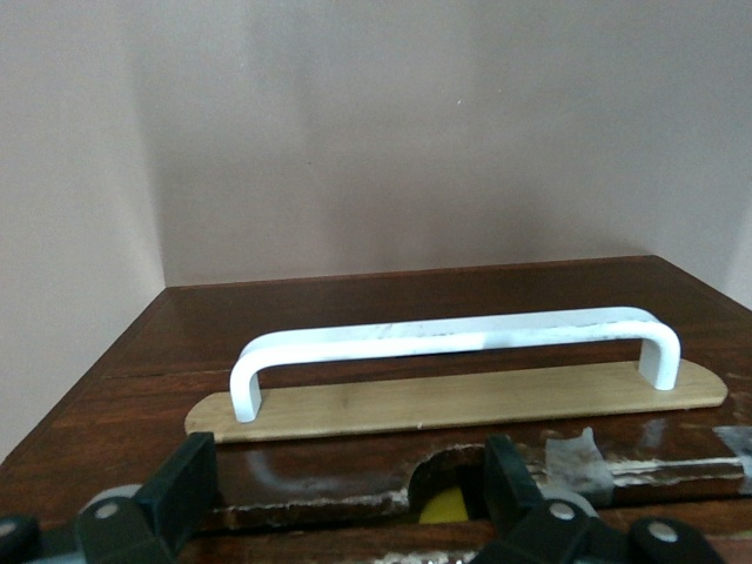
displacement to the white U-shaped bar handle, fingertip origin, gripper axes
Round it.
The three-part move needed to put the fingertips on the white U-shaped bar handle is 4 inches to the right, 2 inches up and 0 inches forward.
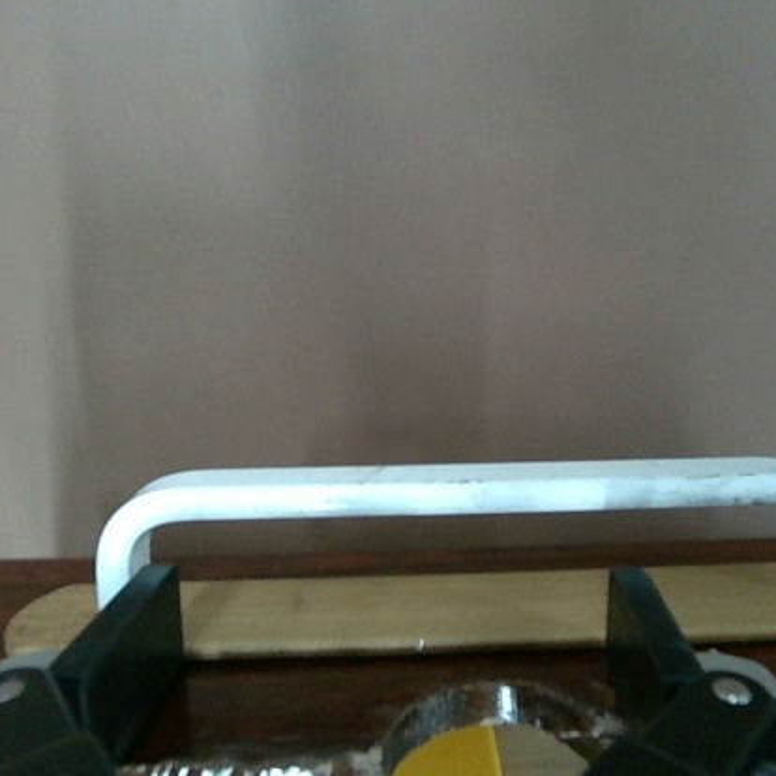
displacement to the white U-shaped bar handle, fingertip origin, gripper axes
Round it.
The three-part move needed to put the fingertips on the white U-shaped bar handle is 1 inch to the left, 1 inch up and 0 inches forward.
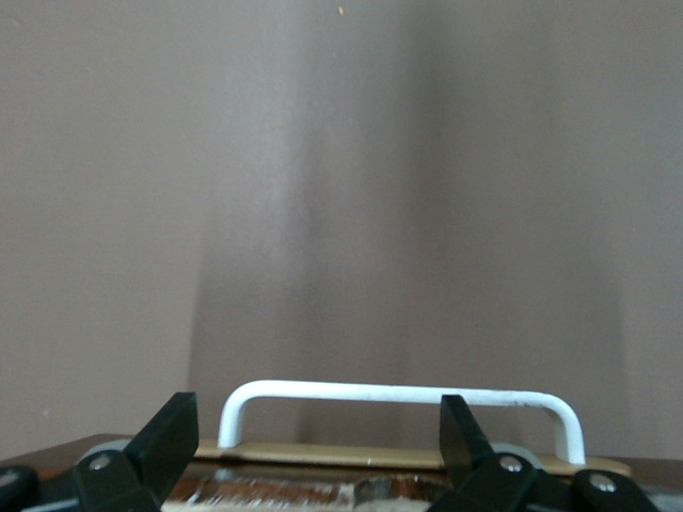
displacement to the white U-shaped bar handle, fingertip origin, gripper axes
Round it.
The three-part move needed to put the fingertips on the white U-shaped bar handle is 5 inches to the right, 1 inch down and 2 inches forward.
